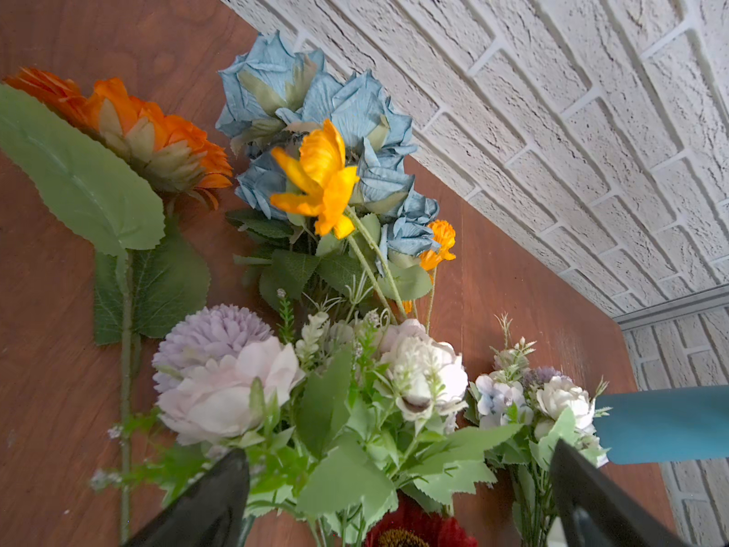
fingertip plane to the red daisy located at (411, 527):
7.4 cm
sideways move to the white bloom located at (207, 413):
8.1 cm to the left
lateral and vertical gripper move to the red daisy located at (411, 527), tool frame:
0.9 cm to the right, then 17.7 cm down
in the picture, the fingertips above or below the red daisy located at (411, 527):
above
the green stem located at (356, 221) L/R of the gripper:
left
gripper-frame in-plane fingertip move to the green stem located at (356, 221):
3.0 cm to the left, then 2.6 cm up
